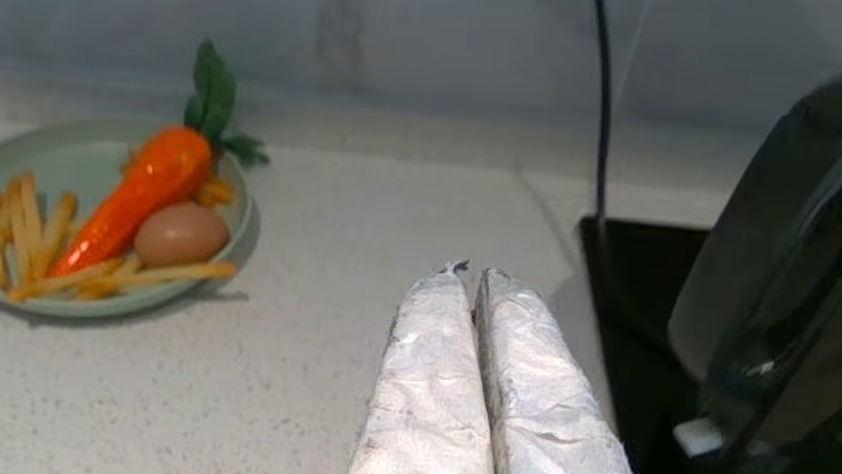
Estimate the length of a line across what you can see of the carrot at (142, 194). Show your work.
Physical span: about 13.4 cm
Opposite edges: (62, 275), (201, 136)
Span in pixels = sqrt((201 - 62)^2 + (275 - 136)^2) = 197 px
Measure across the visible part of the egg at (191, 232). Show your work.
Physical span: about 5.6 cm
Opposite edges: (135, 239), (227, 228)
Span in pixels = sqrt((227 - 135)^2 + (239 - 228)^2) = 93 px
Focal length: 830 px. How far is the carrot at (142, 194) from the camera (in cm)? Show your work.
Distance from the camera = focal length * physical span / span in pixels = 830 * 13.4 / 197 = 56.5 cm
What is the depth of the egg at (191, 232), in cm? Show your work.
Distance from the camera = focal length * physical span / span in pixels = 830 * 5.6 / 93 = 50.0 cm
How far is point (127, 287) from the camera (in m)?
0.499
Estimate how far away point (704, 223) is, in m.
0.635
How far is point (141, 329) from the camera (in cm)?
50.2
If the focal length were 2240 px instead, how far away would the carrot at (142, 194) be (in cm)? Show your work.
Distance from the camera = focal length * physical span / span in pixels = 2240 * 13.4 / 197 = 152.4 cm
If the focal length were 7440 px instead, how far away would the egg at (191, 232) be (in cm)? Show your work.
Distance from the camera = focal length * physical span / span in pixels = 7440 * 5.6 / 93 = 448.0 cm
